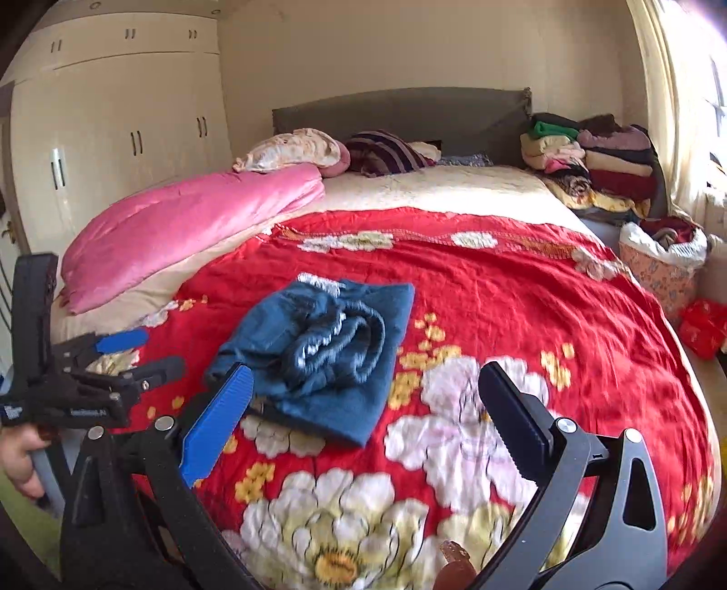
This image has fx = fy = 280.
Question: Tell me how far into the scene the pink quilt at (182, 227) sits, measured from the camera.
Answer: About 69.4 centimeters.

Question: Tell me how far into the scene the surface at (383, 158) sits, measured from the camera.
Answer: About 149.1 centimeters.

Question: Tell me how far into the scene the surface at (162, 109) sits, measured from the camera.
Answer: About 162.8 centimeters.

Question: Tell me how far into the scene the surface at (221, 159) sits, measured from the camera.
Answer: About 248.5 centimeters.

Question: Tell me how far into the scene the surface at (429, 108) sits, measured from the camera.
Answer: About 172.1 centimeters.

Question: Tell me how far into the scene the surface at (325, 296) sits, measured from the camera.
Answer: About 33.8 centimeters.

